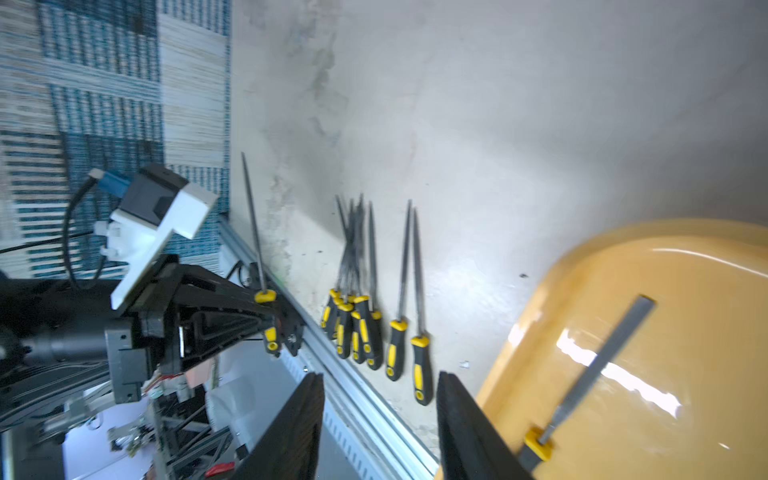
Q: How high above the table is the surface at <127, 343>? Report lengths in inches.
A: Roughly 8.0 inches
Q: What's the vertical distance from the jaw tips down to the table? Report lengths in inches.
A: Roughly 5.7 inches
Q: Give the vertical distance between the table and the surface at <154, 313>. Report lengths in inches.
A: Roughly 7.5 inches
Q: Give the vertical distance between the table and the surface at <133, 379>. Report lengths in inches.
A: Roughly 8.0 inches
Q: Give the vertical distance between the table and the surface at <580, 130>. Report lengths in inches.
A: Roughly 0.0 inches
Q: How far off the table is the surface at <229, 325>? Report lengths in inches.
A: Roughly 5.7 inches
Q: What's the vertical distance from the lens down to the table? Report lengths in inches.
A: Roughly 8.1 inches
